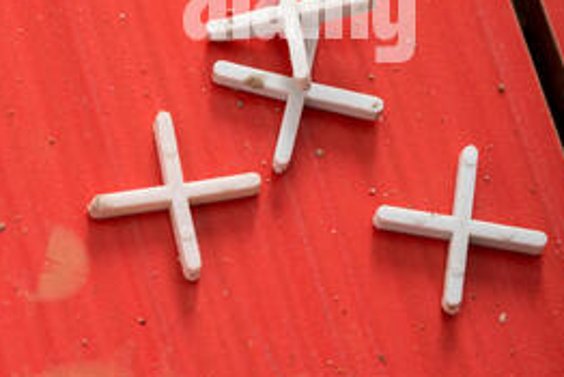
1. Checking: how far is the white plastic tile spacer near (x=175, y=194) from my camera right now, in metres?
0.236 m or so.
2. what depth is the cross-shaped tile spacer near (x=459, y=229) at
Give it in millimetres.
Close to 241 mm.
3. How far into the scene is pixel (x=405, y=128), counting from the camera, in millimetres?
The depth is 248 mm.
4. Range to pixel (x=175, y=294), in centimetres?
Depth: 23.5 cm.
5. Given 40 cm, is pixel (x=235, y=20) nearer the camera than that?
Yes
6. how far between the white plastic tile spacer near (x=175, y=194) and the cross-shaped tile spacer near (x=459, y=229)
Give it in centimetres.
Roughly 4.3 cm.
